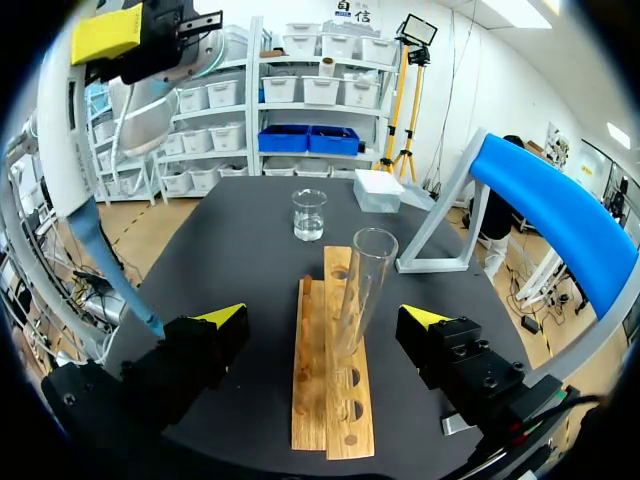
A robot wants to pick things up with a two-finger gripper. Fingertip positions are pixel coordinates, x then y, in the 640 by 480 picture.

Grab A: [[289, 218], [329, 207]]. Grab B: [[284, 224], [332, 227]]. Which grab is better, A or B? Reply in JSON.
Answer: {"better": "A", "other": "slips"}

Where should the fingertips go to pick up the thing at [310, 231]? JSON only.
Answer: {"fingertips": [[287, 210], [330, 211]]}

